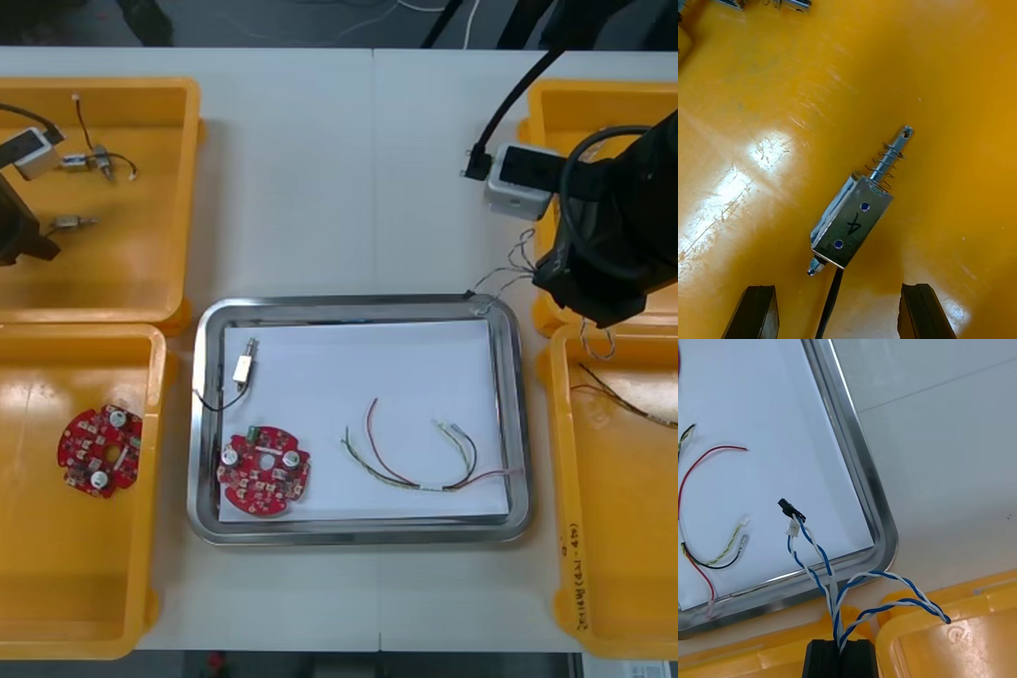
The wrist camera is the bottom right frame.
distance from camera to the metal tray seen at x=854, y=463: 0.259 m
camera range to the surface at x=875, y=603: 0.282 m
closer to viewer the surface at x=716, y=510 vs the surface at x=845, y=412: The surface at x=845, y=412
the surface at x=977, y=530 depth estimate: 0.274 m
